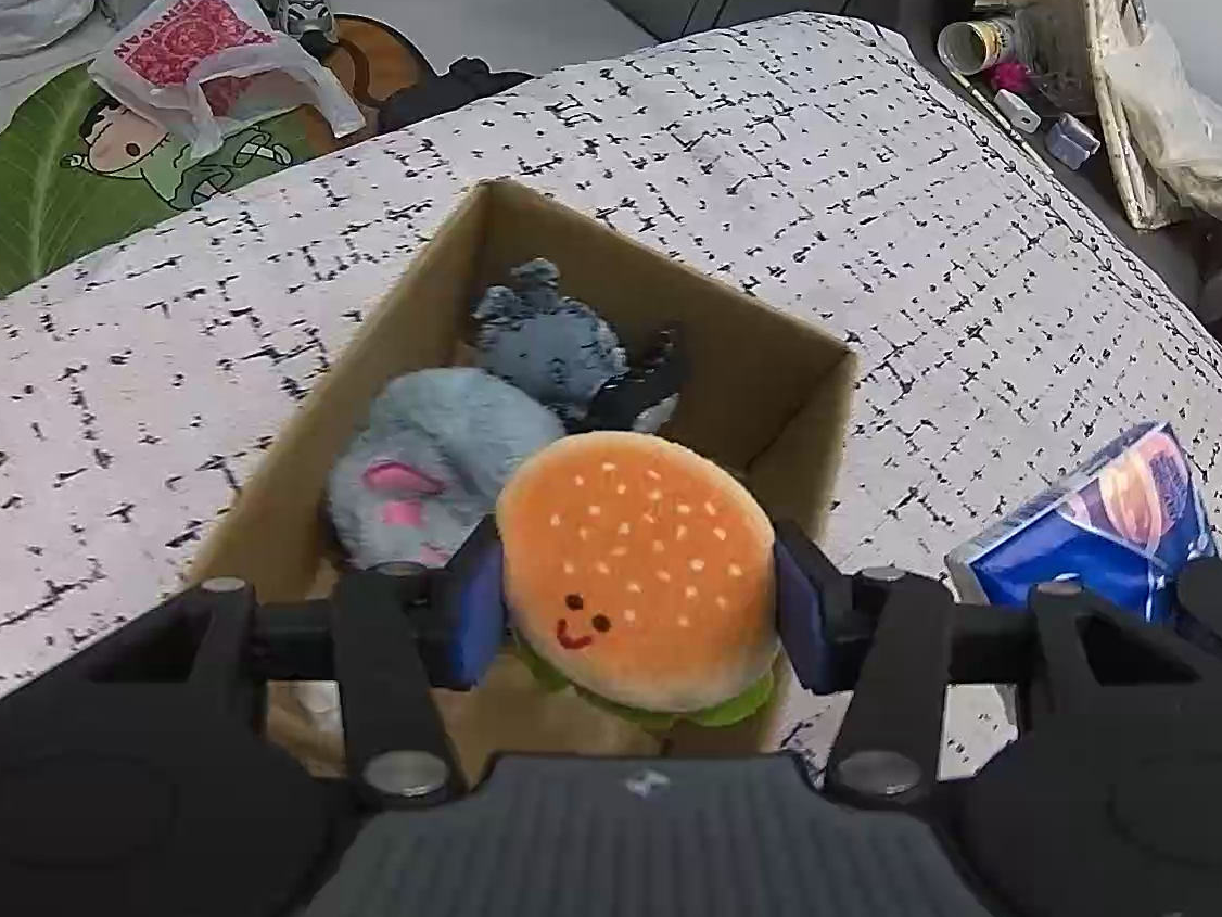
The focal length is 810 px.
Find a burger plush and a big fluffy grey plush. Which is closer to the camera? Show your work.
Burger plush: at (637, 558), depth ≈ 12.4 cm
Big fluffy grey plush: at (444, 441), depth ≈ 24.8 cm
Compare the depths: 12.4 < 24.8
Answer: burger plush
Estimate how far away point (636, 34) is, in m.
1.480
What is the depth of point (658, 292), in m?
0.299
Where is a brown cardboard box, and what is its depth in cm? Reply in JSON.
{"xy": [763, 406], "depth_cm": 31.9}
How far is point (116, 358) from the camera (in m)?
0.280
